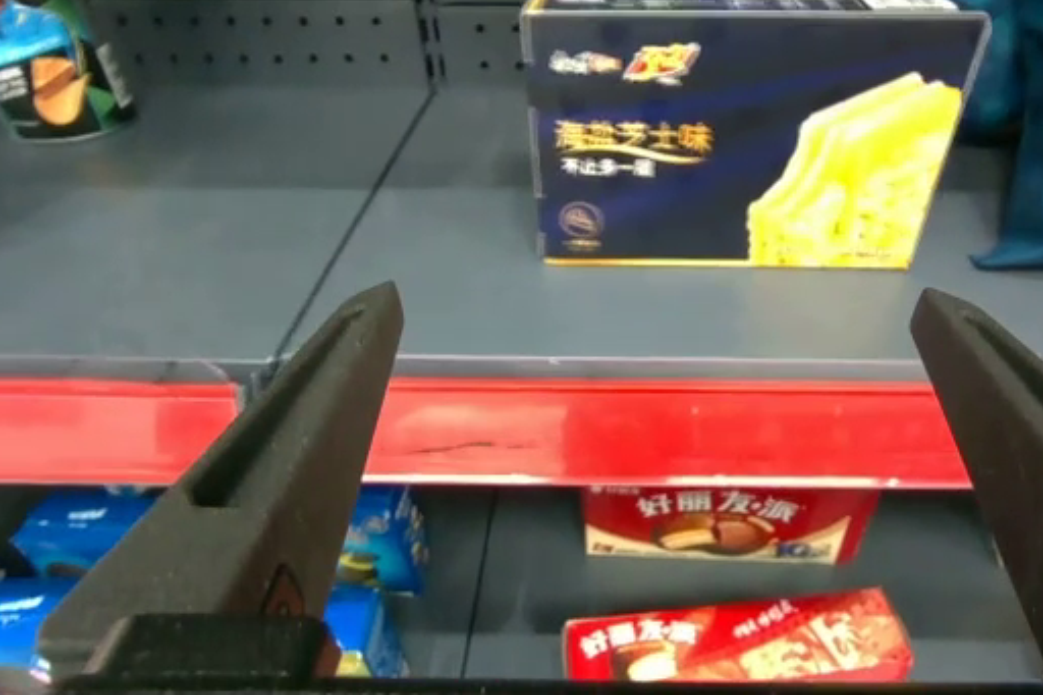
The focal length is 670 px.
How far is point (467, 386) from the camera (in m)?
0.246
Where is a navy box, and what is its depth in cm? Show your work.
Position in the image: (746, 115)
Opposite edges: (533, 127), (955, 131)
Apparent size = √((955 - 533)² + (131 - 127)²) = 422 px
True size ≈ 16.0 cm
Distance = focal length × true size / apparent size = 670 × 16.0 / 422 = 25.4 cm
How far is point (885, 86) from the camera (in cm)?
24.1
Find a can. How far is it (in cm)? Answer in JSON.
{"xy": [43, 70], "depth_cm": 38.3}
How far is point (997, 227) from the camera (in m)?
0.312
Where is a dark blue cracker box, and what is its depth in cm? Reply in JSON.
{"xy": [76, 524], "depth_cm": 51.4}
